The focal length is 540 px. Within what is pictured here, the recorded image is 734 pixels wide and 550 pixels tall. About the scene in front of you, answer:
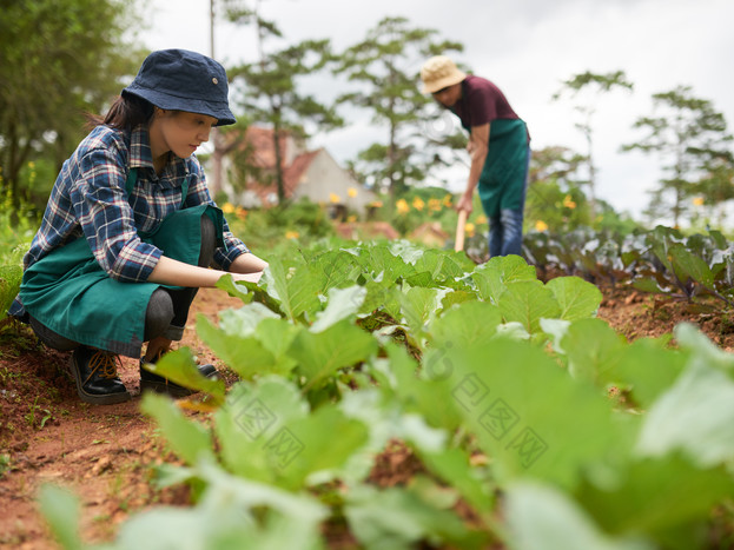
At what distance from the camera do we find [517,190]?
4.65m

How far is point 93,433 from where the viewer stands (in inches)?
73.3

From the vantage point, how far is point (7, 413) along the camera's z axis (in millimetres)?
1899

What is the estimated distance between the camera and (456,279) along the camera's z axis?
210 cm

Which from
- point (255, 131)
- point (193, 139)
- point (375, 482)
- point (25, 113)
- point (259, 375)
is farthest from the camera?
point (255, 131)

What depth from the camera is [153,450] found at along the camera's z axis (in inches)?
55.3

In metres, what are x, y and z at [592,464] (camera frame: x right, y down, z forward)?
(0.26, 0.22, 0.61)

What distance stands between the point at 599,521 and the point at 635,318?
3.40 meters

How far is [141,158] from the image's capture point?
2136 mm

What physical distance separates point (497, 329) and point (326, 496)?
62 centimetres

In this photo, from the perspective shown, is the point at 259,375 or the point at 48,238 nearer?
the point at 259,375

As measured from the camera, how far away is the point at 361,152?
1997 centimetres

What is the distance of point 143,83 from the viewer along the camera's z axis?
2.01 metres

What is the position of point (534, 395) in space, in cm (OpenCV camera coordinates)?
(22, 16, 72)

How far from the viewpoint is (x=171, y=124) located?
2051 millimetres

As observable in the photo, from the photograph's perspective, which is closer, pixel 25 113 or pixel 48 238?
pixel 48 238

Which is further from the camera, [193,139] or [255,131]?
[255,131]

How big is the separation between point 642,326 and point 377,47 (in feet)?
57.6

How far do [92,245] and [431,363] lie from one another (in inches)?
57.7

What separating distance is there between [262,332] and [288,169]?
2479 cm

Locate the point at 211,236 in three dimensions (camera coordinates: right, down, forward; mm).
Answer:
(-665, -166, 2276)

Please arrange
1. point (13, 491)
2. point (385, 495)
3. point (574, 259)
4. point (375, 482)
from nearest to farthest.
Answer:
point (385, 495) < point (375, 482) < point (13, 491) < point (574, 259)

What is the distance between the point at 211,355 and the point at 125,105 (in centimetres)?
144
